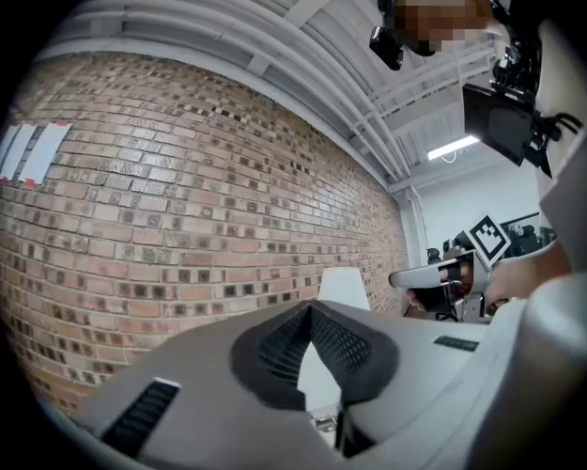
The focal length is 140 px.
What's the camera's distance to the surface at [416, 217] (mm)? Return JSON.
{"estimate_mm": 2098}
Please report the distance between the lens and the surface at [238, 109]. (in mm) Return JSON.
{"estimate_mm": 644}
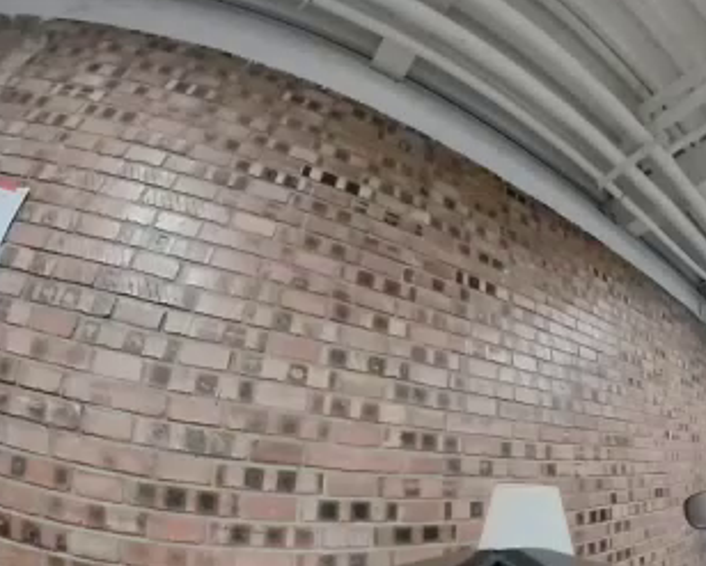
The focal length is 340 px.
What's the camera's distance to the surface at [622, 562] (mm)? Return JSON.
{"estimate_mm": 712}
Please report the distance between the lens and the surface at [514, 97]. (in mm) Return JSON.
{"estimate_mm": 1389}
